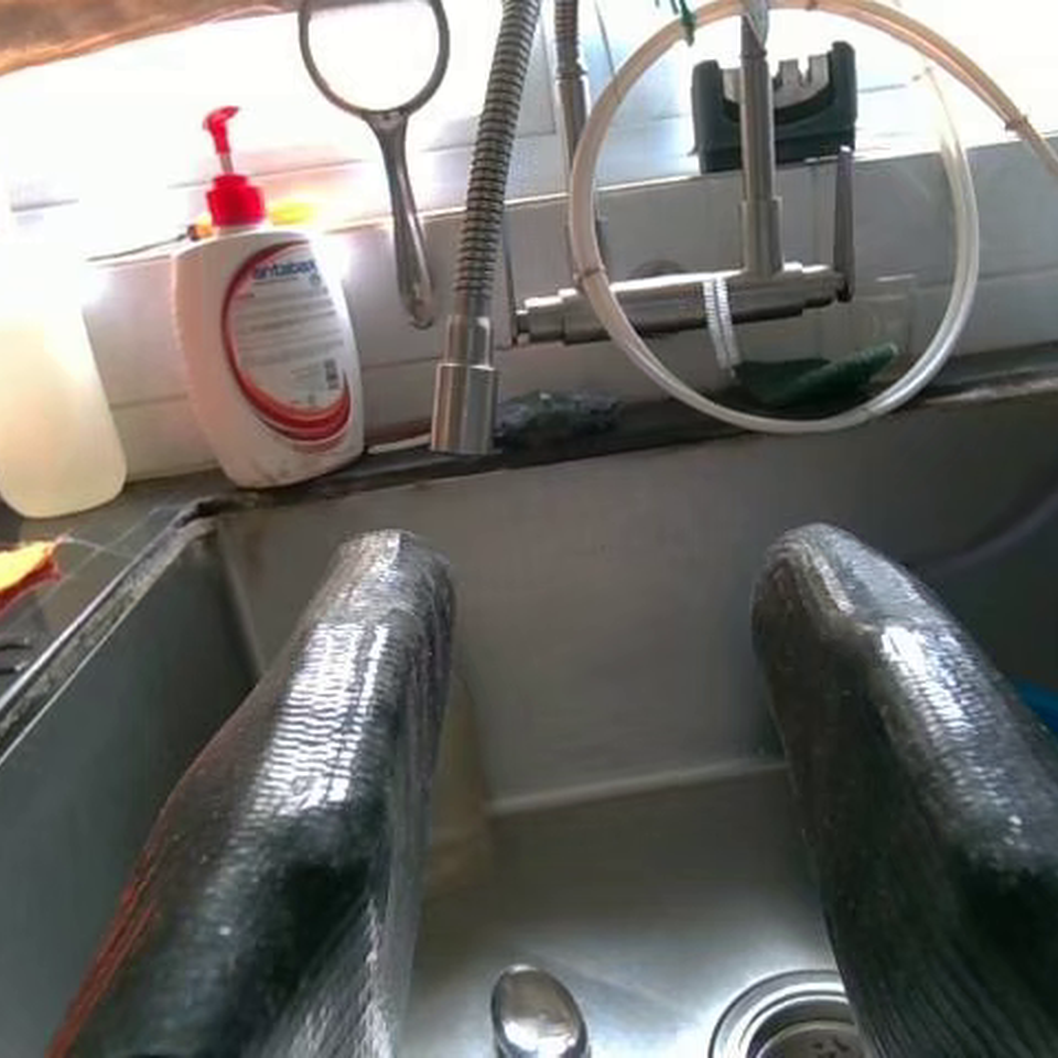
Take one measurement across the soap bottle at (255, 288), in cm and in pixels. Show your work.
Actual size: about 19.1 cm
Edges: (217, 111), (297, 482)
Size in pixels = sqrt((297 - 217)^2 + (482 - 111)^2) = 380 px
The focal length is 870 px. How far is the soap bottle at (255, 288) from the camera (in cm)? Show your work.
Distance from the camera = focal length * actual size / size in pixels = 870 * 19.1 / 380 = 43.7 cm
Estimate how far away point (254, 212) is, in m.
0.453
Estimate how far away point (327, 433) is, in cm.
47.9
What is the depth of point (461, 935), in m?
0.463
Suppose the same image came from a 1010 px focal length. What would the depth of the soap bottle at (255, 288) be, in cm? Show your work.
Distance from the camera = focal length * actual size / size in pixels = 1010 * 19.1 / 380 = 50.8 cm
